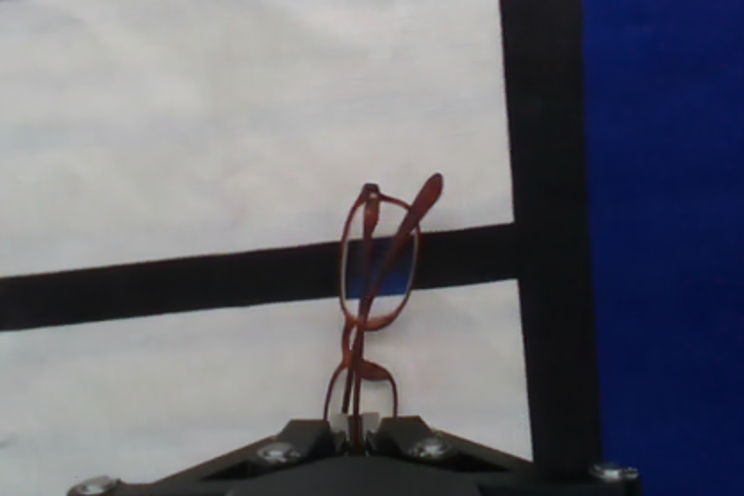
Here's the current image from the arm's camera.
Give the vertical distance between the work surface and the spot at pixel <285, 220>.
about 0.0 in

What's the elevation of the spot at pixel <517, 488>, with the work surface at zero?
about 6.8 in

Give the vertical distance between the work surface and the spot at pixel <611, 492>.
about 6.8 in

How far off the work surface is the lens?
about 10.8 in

